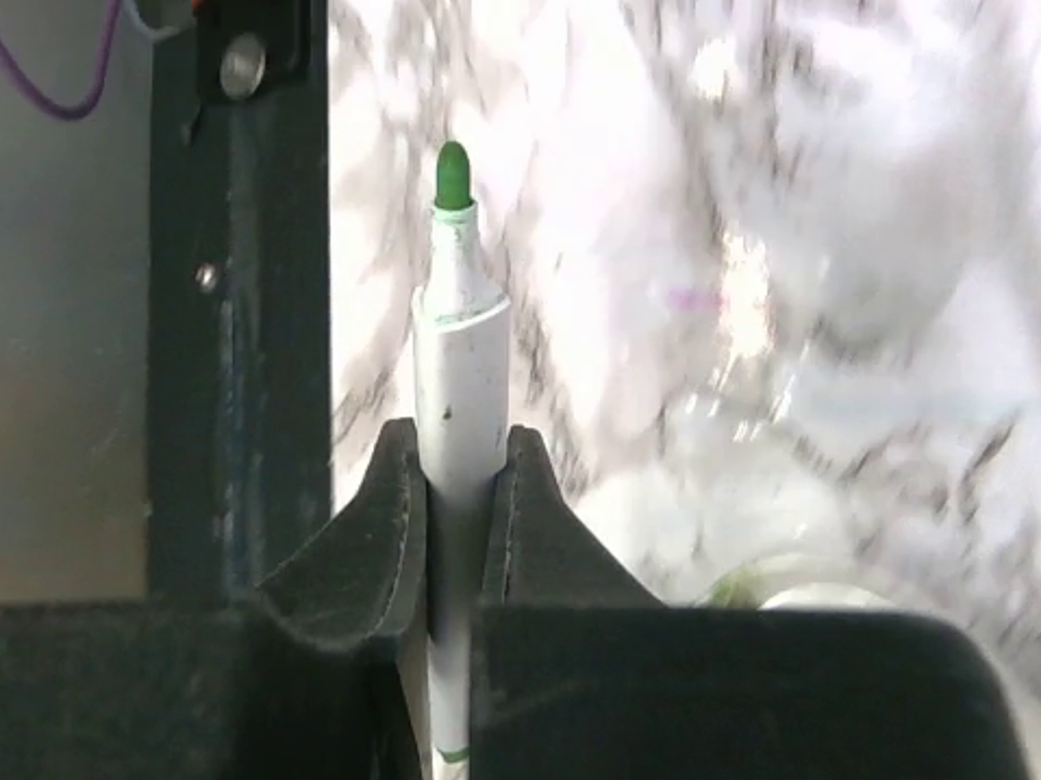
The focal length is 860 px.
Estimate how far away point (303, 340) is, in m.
0.371
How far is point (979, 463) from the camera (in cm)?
23.0
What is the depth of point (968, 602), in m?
0.228
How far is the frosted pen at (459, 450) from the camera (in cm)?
12.1
